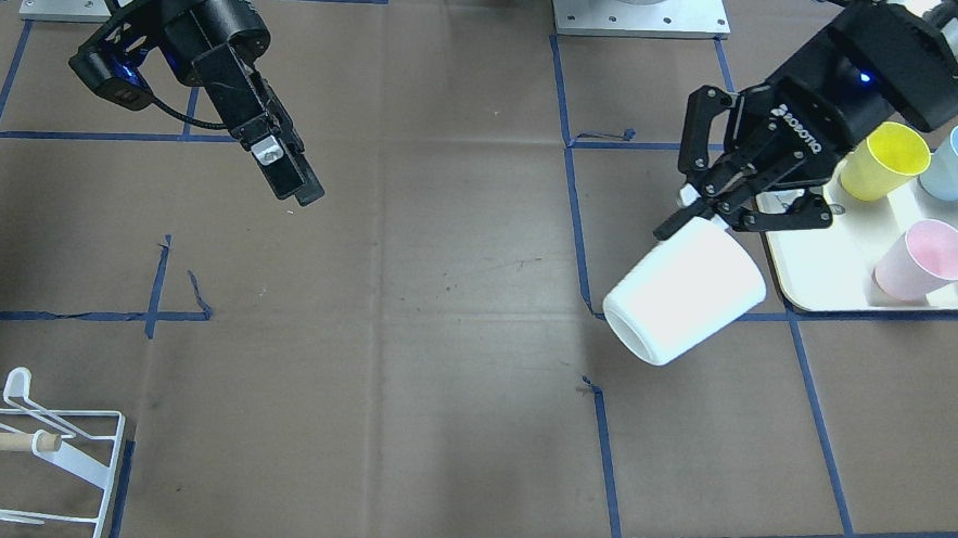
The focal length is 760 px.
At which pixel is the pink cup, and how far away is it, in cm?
(937, 257), 87.4 cm
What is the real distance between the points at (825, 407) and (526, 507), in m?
0.351
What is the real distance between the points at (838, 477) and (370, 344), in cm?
51.2
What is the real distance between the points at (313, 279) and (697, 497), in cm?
47.2
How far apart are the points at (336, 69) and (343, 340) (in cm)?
38.4
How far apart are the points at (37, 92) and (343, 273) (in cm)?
48.5
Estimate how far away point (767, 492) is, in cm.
77.8
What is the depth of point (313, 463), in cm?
77.0
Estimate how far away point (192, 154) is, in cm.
95.0
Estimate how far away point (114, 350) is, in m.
0.821
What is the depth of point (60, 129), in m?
0.955
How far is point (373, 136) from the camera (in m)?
0.979
